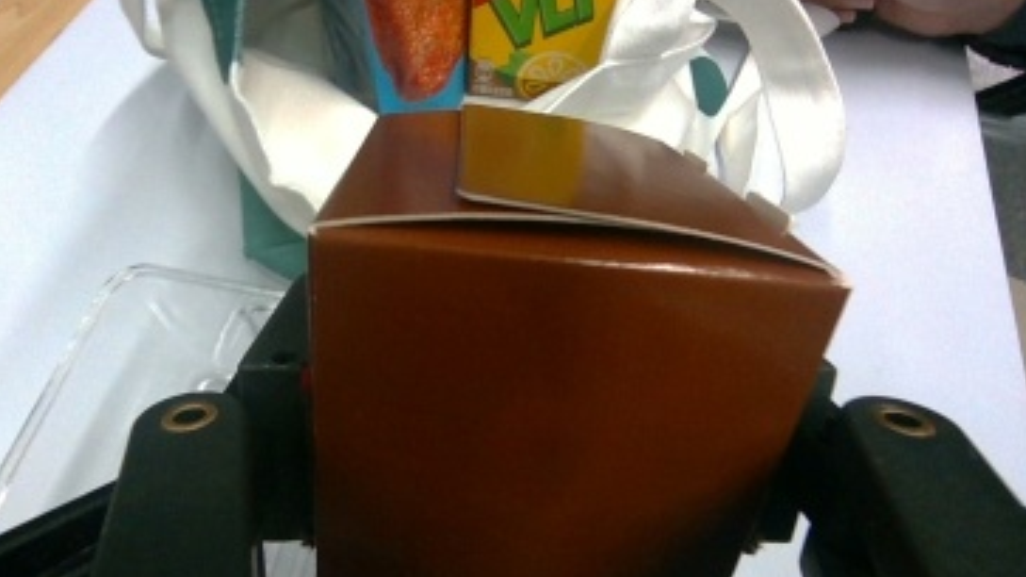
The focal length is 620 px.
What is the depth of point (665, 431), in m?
0.07
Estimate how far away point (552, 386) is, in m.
0.07
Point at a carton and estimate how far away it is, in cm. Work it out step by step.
Pixel: (575, 318)
Opposite edges: (315, 364), (818, 364)
Size in the image = 818 - 315 = 503 px
Real size: about 5.7 cm
Depth = focal length * real size / size in the image = 620 * 5.7 / 503 = 7.0 cm
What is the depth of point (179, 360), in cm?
25.1
